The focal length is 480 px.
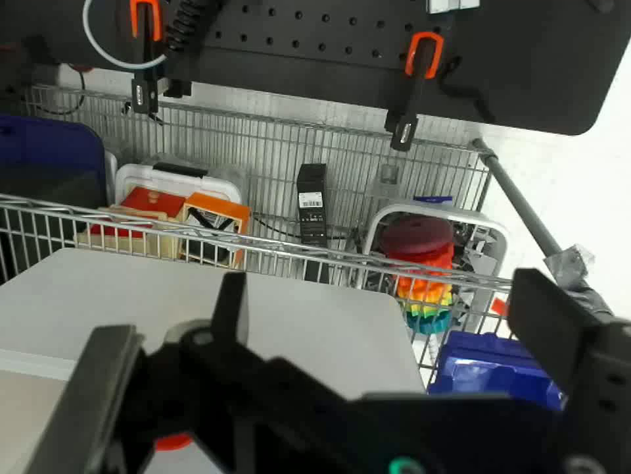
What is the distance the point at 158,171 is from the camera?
3.410 ft

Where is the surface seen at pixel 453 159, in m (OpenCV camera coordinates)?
(0.317, -0.178, 1.124)

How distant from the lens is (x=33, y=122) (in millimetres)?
992

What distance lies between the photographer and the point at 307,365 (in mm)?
471

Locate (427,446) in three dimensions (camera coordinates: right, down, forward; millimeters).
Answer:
(19, 35, 82)

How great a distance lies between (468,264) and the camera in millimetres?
1071

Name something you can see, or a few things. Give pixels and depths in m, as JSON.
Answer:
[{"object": "bin wall", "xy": [327, 343], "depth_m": 0.507}]

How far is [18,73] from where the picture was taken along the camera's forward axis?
1.07 m

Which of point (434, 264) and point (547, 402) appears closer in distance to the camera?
point (547, 402)

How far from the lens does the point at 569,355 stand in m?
0.13

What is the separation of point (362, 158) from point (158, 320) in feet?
2.39

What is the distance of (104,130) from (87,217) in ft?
2.01

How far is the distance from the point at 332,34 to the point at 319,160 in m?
0.63

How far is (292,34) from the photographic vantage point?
1.701ft

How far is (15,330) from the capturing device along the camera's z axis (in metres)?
0.47

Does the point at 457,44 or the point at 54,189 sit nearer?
the point at 457,44

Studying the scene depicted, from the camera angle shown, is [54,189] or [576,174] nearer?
[54,189]

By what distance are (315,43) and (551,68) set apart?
0.799ft
